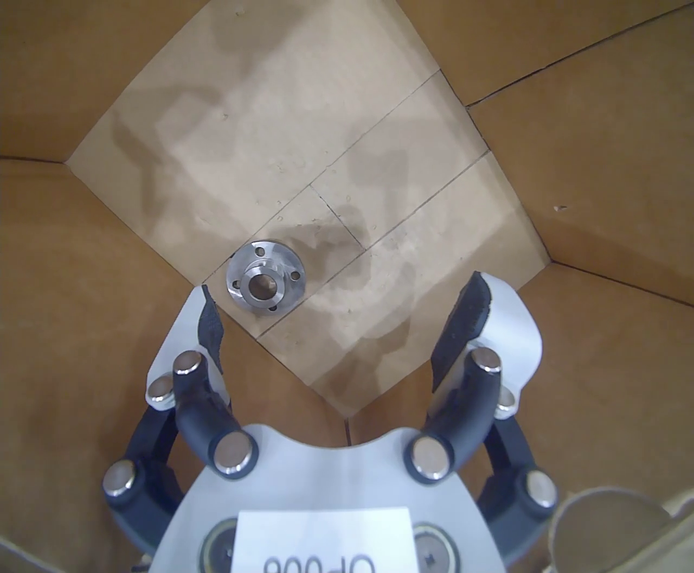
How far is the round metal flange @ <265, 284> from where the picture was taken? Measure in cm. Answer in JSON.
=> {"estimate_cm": 19.1}
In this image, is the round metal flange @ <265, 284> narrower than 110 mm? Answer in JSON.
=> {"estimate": true}
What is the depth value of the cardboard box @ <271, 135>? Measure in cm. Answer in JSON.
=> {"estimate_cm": 16.2}
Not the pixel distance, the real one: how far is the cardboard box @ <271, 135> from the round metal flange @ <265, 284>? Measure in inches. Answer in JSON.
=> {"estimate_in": 3.9}
